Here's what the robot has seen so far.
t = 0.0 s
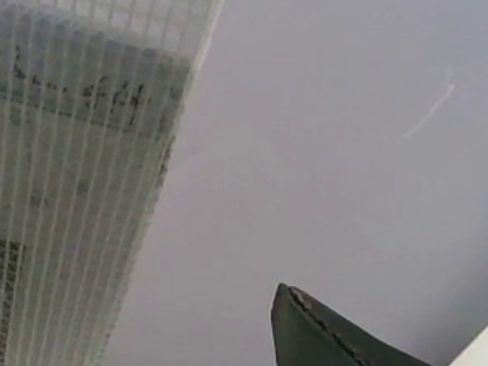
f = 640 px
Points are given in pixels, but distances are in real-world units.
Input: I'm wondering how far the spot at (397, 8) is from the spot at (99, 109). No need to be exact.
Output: Roughly 18 inches in a straight line.
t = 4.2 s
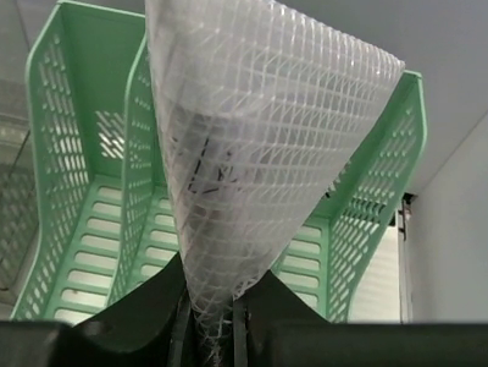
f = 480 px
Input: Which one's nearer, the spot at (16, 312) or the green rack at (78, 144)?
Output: The spot at (16, 312) is in front.
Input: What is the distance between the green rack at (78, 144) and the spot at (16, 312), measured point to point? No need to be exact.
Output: About 7 inches.
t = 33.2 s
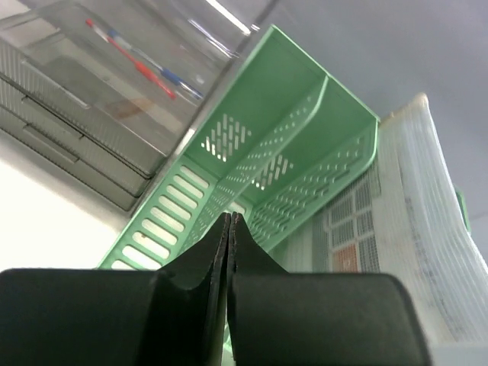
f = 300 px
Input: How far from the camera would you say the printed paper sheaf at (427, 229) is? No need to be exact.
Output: The depth is 9 inches.
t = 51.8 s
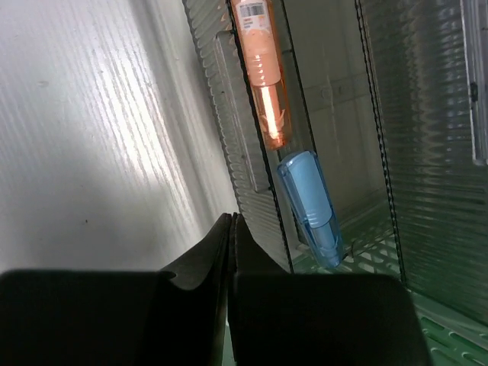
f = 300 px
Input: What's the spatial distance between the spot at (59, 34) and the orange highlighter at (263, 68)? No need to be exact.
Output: Looks like 5 inches.
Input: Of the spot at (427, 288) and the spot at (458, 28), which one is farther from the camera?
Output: The spot at (427, 288) is further.
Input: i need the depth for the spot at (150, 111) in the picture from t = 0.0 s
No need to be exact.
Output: Looks like 4 inches.
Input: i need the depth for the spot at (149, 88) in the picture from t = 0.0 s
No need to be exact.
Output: I'd say 4 inches.
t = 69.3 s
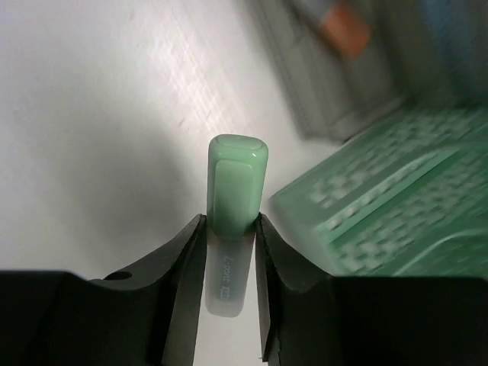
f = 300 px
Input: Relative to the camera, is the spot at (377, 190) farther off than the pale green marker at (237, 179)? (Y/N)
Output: Y
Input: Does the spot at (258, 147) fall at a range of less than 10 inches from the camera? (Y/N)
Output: Y
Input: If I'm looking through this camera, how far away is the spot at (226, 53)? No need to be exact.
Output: Around 10 inches.
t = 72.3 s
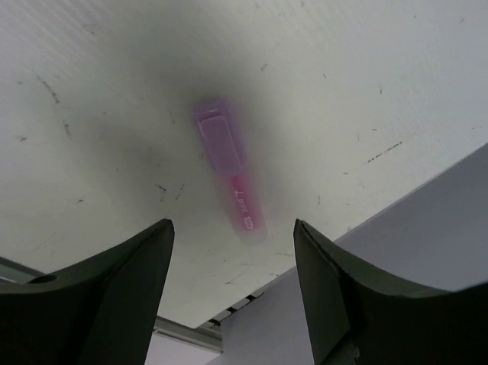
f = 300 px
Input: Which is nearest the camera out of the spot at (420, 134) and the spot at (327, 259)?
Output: The spot at (327, 259), by the look of it.
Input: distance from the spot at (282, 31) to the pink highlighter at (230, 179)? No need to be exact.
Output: Straight line: 4 inches.
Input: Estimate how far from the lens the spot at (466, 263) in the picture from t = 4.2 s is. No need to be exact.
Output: Depth: 21 inches.
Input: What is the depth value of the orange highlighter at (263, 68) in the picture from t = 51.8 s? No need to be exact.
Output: It's about 6 inches away.
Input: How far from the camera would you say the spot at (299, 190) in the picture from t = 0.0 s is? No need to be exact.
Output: Close to 25 inches.
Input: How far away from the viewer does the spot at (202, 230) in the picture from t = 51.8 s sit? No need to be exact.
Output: Approximately 9 inches.
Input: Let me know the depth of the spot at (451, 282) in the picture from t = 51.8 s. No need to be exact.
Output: The camera is 6 inches from the spot at (451, 282) in the picture from t = 51.8 s.
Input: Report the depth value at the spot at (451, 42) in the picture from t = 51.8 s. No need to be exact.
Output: Somewhere near 4 inches.
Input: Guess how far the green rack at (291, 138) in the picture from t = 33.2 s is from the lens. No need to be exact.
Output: Looks like 12 inches.
